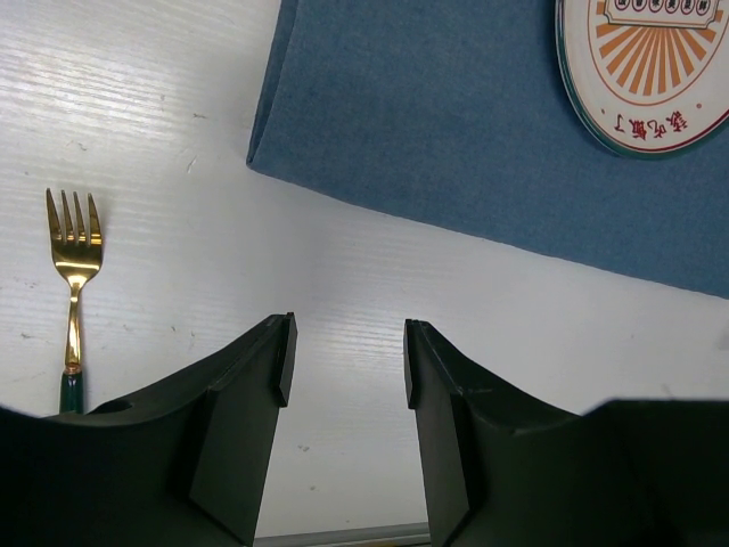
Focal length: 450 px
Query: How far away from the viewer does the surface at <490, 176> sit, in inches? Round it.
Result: The distance between the lens and the surface at <490, 176> is 12 in.
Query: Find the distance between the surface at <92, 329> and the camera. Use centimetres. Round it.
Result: The estimated depth of the surface at <92, 329> from the camera is 26 cm.
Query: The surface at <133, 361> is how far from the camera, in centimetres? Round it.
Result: Seen from the camera, the surface at <133, 361> lies at a depth of 27 cm.
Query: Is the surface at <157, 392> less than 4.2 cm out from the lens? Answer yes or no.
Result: No
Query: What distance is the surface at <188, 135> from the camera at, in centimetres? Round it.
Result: The camera sees the surface at <188, 135> at a depth of 24 cm.
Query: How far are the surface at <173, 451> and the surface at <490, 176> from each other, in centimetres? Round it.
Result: The estimated distance from the surface at <490, 176> to the surface at <173, 451> is 27 cm.
